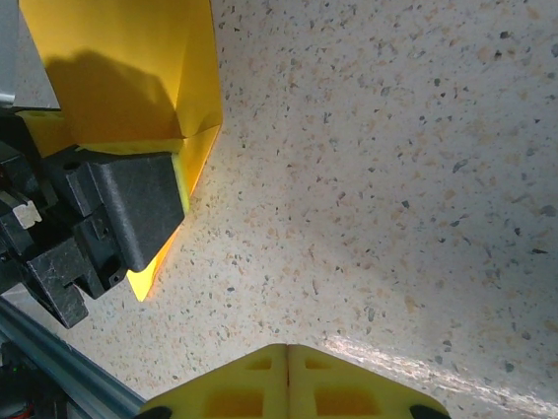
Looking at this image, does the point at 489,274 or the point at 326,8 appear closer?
the point at 489,274

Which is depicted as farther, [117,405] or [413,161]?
[117,405]

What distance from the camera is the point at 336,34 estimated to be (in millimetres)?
147

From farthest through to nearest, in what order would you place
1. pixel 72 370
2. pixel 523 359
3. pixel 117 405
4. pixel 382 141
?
pixel 72 370 → pixel 117 405 → pixel 382 141 → pixel 523 359

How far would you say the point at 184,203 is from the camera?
0.646ft

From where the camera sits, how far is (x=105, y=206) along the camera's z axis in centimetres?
16.6

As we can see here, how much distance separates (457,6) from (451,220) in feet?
0.215

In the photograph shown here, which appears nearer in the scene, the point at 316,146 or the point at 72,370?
the point at 316,146

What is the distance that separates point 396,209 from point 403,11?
2.61 inches

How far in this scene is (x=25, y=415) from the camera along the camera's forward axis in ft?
1.355

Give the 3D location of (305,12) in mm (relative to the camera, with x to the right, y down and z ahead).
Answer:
(11, -79, 156)

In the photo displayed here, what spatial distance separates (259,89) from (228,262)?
0.086m

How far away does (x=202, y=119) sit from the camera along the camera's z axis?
0.641 ft

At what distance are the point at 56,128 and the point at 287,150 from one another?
0.118 metres

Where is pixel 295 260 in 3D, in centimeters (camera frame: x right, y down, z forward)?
(0.7, 2.2, 16.7)

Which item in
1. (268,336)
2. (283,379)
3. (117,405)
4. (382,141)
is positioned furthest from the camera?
(117,405)

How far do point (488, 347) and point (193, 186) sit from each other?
0.155m

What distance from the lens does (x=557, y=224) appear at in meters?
0.103

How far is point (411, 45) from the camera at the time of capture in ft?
0.421

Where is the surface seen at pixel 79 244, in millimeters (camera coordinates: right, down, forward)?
(-84, 15, 162)

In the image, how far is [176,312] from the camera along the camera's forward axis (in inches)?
9.15

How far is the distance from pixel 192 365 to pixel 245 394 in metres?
0.170

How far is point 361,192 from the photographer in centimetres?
14.4
